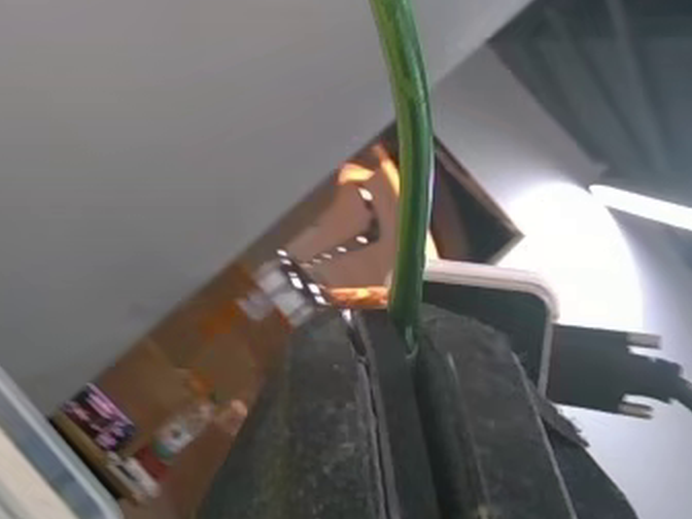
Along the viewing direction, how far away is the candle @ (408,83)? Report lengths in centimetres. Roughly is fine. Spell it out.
eight centimetres
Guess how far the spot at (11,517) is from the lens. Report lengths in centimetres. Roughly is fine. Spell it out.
forty-seven centimetres
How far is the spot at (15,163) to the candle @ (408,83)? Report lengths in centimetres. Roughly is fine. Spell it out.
eighty centimetres
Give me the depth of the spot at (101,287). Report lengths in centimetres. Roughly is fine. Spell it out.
ninety-two centimetres
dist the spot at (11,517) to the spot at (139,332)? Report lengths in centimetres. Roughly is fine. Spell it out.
fifty-two centimetres
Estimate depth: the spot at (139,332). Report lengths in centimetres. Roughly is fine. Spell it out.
ninety-nine centimetres
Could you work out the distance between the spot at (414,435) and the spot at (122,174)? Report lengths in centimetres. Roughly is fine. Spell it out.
eighty-four centimetres
